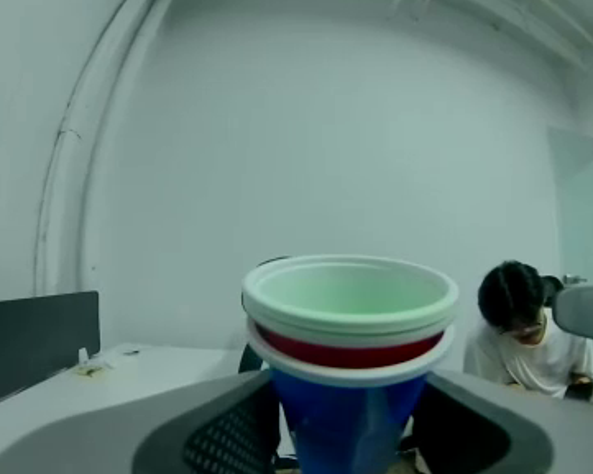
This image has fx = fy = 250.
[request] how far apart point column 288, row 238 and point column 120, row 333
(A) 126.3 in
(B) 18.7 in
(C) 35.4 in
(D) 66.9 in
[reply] (C) 35.4 in
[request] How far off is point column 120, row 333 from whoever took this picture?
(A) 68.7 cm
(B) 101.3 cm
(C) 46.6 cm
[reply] (B) 101.3 cm
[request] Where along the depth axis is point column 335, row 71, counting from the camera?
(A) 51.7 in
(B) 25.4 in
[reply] (A) 51.7 in
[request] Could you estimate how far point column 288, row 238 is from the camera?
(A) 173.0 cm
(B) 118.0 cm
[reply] (B) 118.0 cm
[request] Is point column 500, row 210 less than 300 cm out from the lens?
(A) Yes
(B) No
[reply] (A) Yes
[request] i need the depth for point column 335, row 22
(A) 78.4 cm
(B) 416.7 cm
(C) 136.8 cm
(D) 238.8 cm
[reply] (C) 136.8 cm
